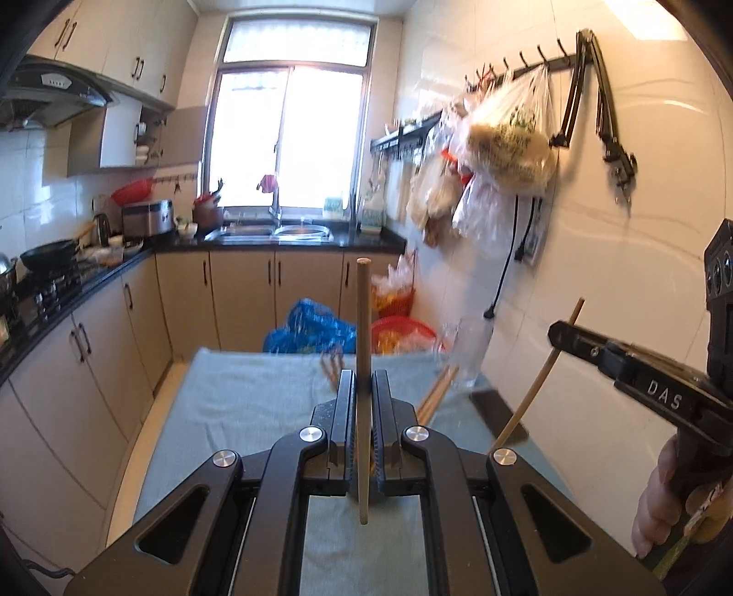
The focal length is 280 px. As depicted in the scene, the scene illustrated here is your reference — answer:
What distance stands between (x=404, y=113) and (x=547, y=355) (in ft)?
5.419

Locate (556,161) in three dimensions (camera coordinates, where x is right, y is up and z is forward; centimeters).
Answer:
(47.5, 35.5, 50.7)

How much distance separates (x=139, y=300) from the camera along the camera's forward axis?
3.593 ft

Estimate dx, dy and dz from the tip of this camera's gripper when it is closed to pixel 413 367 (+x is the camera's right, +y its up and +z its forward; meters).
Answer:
(0.120, -0.117, 0.540)

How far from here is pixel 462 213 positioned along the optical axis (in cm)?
72.3

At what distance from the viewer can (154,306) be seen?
1.270 meters

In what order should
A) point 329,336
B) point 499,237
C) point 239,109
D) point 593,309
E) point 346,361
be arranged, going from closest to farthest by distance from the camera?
point 593,309, point 346,361, point 499,237, point 329,336, point 239,109

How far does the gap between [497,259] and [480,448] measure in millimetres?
515

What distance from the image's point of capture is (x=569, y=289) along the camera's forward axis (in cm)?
52.4

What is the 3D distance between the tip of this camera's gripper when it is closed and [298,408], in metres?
0.425

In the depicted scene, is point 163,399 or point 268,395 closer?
point 268,395

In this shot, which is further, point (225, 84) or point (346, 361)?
point (225, 84)

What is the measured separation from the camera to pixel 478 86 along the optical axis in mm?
707

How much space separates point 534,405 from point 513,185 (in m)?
0.558

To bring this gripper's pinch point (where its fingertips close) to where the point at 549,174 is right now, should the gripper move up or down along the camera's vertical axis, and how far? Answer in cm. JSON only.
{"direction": "up", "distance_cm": 34.0}

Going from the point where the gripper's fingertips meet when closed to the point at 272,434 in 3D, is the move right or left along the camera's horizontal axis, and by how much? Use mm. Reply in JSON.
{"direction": "left", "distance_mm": 159}

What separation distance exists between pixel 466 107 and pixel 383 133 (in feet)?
4.179

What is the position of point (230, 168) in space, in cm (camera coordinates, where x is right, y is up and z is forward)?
(-97.5, 100.0, 170.8)

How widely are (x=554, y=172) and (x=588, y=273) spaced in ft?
0.886

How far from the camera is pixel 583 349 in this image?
0.132 metres

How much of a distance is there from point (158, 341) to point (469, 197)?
5.588 feet

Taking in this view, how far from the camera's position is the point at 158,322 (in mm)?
1323

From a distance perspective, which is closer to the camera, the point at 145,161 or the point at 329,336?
the point at 329,336

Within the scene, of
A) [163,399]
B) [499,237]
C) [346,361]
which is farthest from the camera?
[163,399]

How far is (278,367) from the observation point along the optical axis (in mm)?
604

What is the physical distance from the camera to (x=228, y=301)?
1459 millimetres

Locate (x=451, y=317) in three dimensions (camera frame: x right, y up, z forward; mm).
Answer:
(340, -47, 1071)
